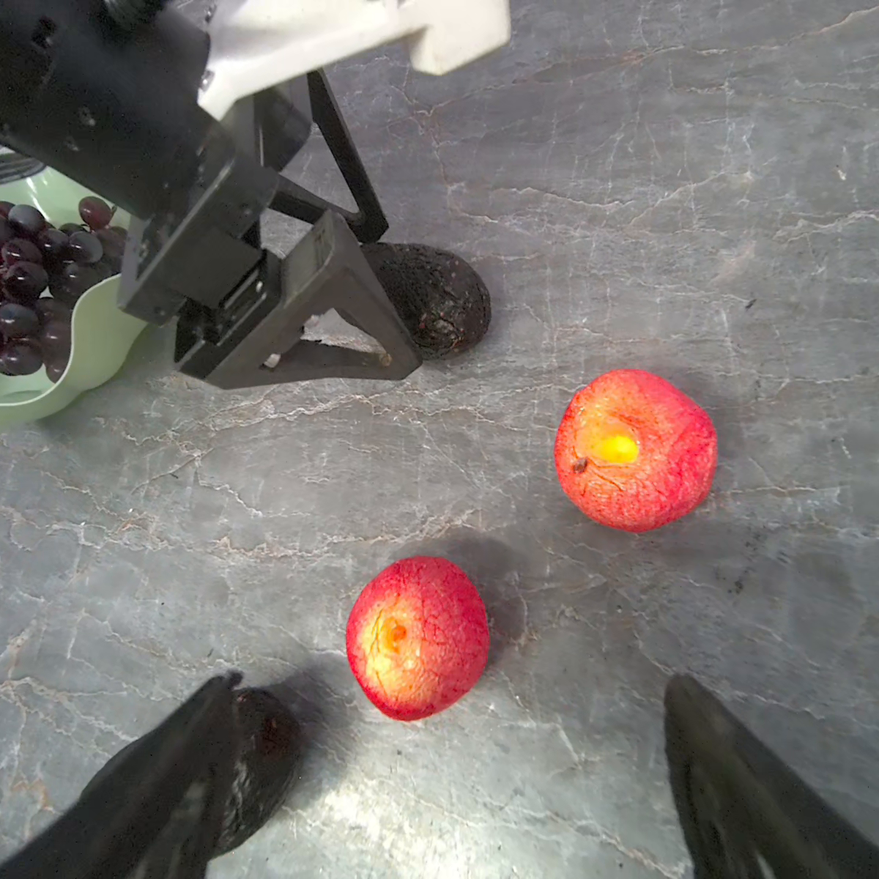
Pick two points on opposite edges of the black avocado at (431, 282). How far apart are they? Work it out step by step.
Physical span: about 5.4 cm
Opposite edges: (409, 243), (469, 348)
Apparent span = sqrt((469 - 409)^2 + (348 - 243)^2) = 121 px
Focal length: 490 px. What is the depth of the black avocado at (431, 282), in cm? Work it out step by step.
Distance from the camera = focal length * physical span / apparent span = 490 * 5.4 / 121 = 21.9 cm
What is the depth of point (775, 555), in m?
0.183
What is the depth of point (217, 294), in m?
0.158
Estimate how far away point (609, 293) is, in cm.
23.9
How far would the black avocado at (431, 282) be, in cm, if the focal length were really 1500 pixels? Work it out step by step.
Distance from the camera = focal length * physical span / apparent span = 1500 * 5.4 / 121 = 66.9 cm
